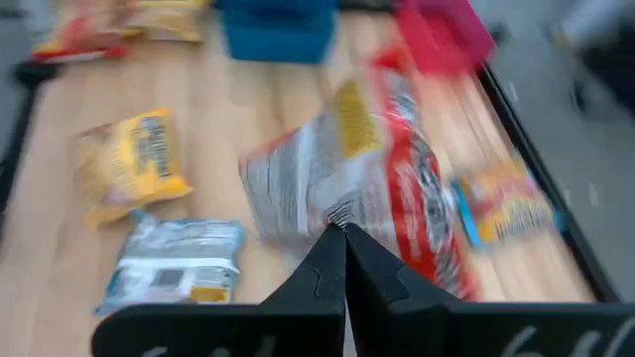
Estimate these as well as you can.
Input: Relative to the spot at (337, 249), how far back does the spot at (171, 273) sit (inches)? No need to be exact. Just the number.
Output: 10
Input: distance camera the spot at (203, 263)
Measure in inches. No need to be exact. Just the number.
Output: 13
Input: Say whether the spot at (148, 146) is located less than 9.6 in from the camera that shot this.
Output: No
